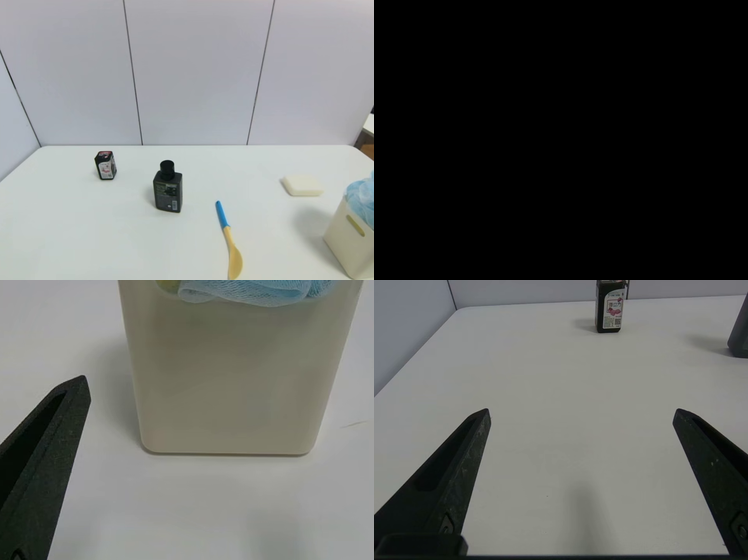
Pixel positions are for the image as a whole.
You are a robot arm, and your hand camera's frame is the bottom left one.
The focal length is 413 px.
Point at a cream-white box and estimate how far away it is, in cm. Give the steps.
Pixel: (238, 371)
Edge pixels: (128, 344), (338, 366)
Size in the image = sqrt((338 - 128)**2 + (366 - 344)**2) = 211 px
True size ~ 10.7 cm
Distance = focal length * true size / size in the image = 413 * 10.7 / 211 = 20.9 cm
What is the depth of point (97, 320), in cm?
39.7
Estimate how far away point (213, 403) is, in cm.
22.7
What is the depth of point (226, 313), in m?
0.19
